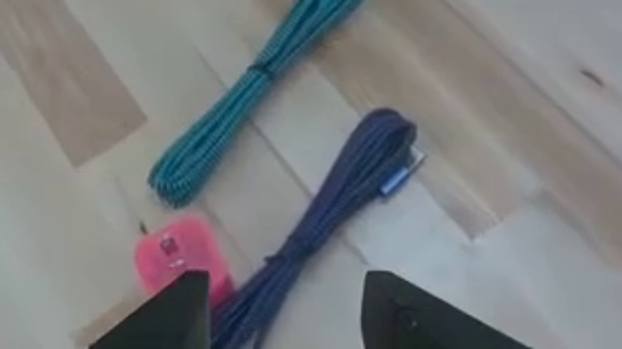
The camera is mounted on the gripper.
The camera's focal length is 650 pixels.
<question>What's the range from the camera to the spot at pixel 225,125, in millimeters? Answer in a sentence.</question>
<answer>The camera depth at the spot at pixel 225,125 is 322 millimeters.</answer>
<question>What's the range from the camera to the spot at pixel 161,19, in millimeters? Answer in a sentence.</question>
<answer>The camera depth at the spot at pixel 161,19 is 363 millimeters.</answer>
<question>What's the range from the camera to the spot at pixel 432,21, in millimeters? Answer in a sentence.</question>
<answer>The camera depth at the spot at pixel 432,21 is 356 millimeters.</answer>
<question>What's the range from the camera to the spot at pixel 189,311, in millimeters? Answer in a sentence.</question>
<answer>The camera depth at the spot at pixel 189,311 is 85 millimeters.</answer>
